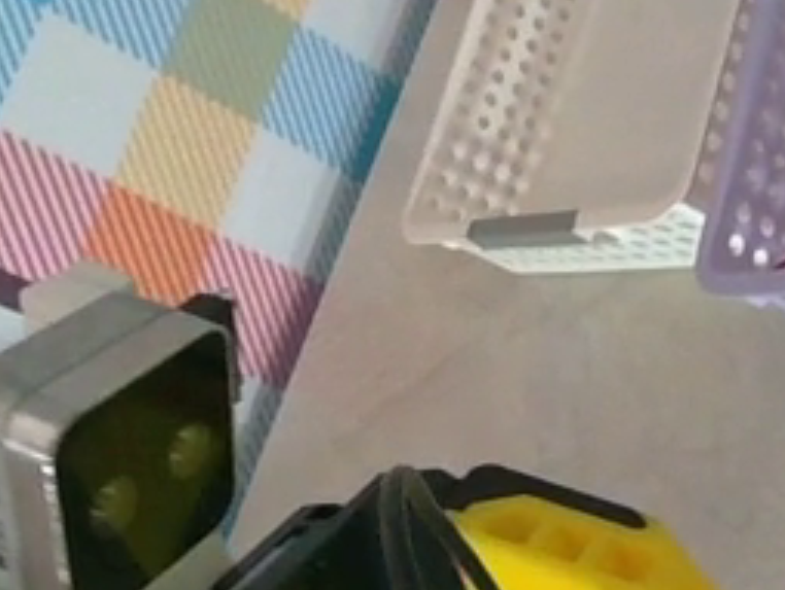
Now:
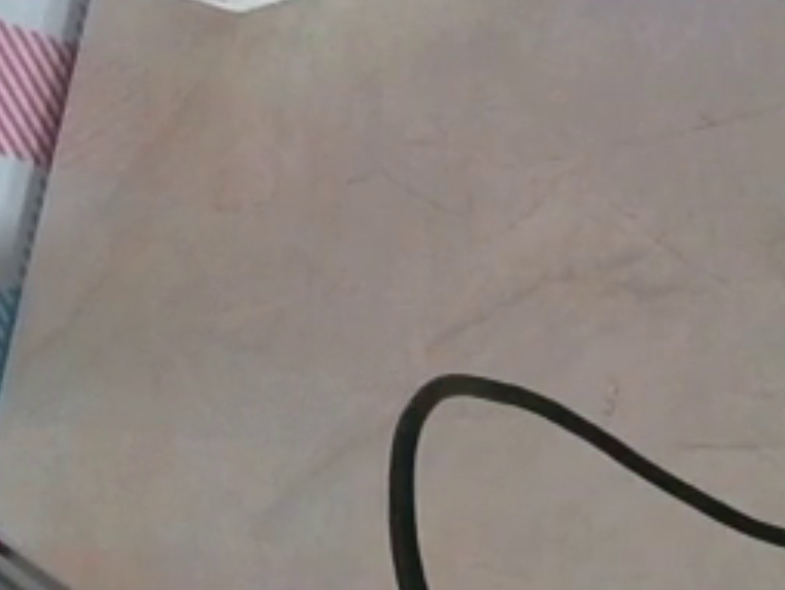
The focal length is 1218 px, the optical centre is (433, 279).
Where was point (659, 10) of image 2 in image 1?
out of view
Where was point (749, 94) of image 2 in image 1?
out of view
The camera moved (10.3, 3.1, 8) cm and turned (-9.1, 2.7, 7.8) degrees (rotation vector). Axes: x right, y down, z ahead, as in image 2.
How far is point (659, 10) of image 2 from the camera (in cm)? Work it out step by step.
Same point in image 1: out of view, so can't triangulate
Estimated depth ≈ 40.0 cm
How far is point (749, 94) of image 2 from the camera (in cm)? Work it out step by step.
Same point in image 1: out of view, so can't triangulate
Estimated depth ≈ 36.5 cm
